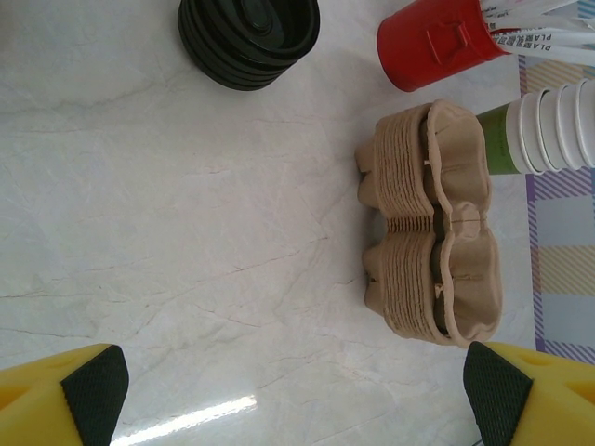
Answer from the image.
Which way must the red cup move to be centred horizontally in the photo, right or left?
left
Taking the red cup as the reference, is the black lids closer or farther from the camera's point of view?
closer
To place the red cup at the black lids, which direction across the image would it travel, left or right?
left
